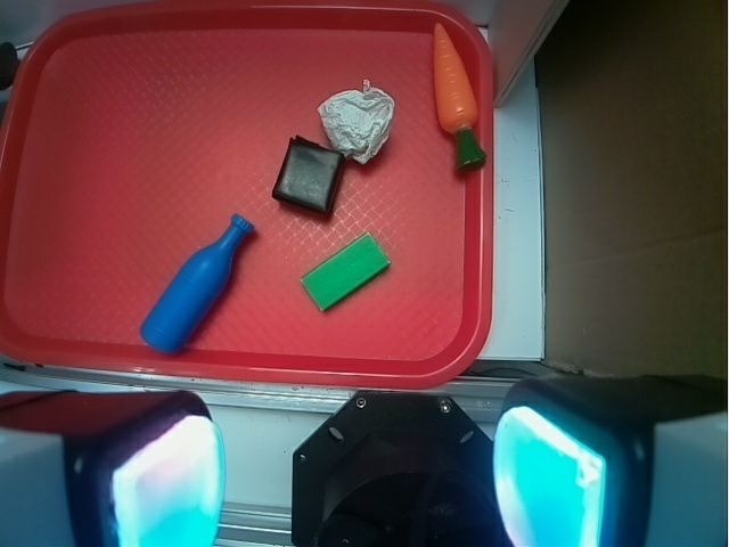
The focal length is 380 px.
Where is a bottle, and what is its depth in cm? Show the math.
Pixel: (196, 285)
Endpoints: (154, 347), (244, 220)
Size in the image = sqrt((244 - 154)^2 + (347 - 220)^2) = 156 px
Physical size: about 11.1 cm
Distance = focal length * physical size / size in the image = 380 * 11.1 / 156 = 27.0 cm
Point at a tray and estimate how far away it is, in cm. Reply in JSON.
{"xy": [114, 103], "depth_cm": 30.4}
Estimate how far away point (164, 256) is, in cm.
29.2
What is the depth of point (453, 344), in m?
0.279
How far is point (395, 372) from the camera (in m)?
0.273
